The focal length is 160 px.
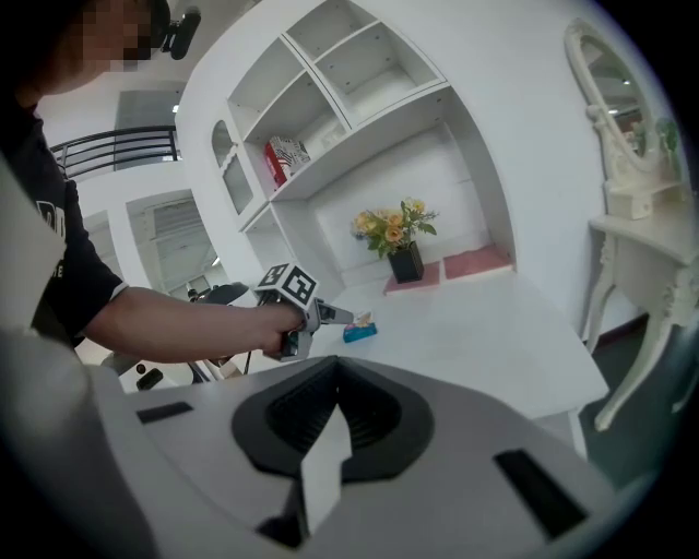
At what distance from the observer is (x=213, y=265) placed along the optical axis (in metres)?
4.147

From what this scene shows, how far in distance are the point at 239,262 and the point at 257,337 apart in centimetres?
138.7

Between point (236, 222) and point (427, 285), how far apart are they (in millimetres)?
894

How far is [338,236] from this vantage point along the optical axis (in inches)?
31.52

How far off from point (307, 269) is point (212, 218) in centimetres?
139.8

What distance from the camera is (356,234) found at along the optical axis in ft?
2.142

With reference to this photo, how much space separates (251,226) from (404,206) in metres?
0.685

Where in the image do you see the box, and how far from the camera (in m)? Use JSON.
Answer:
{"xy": [359, 329], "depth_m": 0.415}

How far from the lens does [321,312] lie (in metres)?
0.295

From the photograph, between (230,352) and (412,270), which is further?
(412,270)

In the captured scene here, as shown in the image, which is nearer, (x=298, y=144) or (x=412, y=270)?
(x=412, y=270)

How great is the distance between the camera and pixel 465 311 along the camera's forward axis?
1.055 ft

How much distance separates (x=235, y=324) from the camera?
0.209 metres

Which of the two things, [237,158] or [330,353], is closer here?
[330,353]

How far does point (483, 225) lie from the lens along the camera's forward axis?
49.3 centimetres

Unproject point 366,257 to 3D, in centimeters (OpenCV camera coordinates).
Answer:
(10.4, -10.7, 77.5)

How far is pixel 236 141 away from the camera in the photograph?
0.511 metres

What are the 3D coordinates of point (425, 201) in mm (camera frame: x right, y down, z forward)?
(311, -301, 563)
